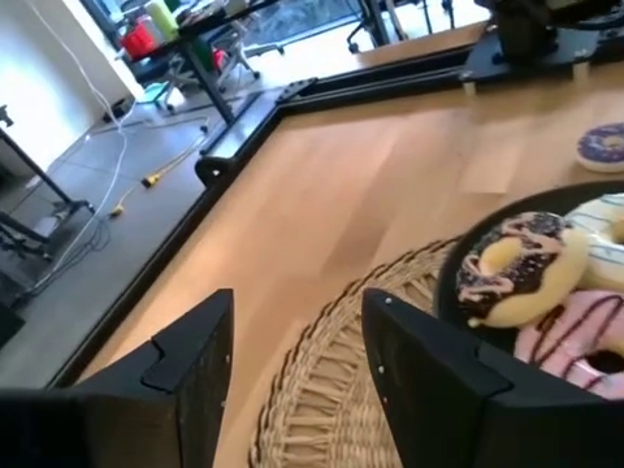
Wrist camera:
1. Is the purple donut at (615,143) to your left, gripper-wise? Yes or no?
No.
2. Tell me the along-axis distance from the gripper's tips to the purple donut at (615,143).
About 24.7 centimetres.
